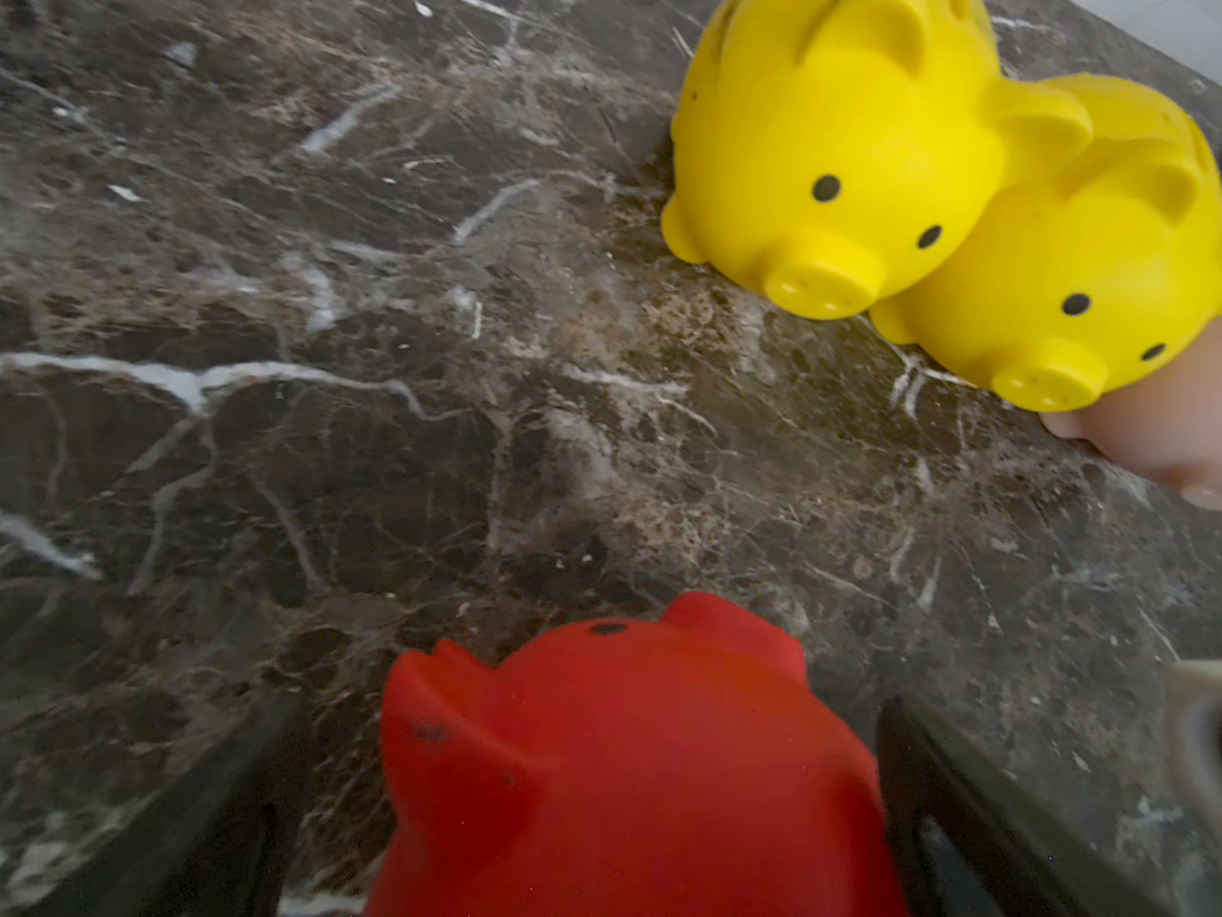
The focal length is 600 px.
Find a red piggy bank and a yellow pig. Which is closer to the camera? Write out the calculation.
Red piggy bank: pixel (622, 779), depth ≈ 8.7 cm
Yellow pig: pixel (853, 123), depth ≈ 16.0 cm
Compare the depths: 8.7 < 16.0
Answer: red piggy bank
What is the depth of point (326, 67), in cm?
20.5
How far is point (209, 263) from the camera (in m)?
0.173
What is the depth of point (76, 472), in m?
0.148
